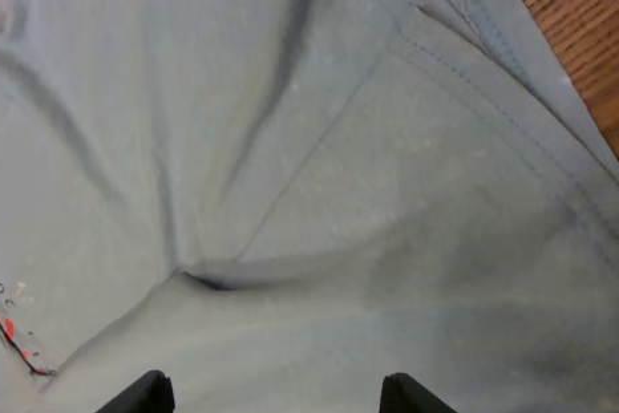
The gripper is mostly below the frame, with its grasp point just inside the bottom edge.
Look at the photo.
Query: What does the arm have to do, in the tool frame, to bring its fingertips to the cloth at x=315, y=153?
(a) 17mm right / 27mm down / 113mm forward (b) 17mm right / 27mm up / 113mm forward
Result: (b) 17mm right / 27mm up / 113mm forward
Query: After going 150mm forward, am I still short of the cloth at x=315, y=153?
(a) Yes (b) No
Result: (b) No
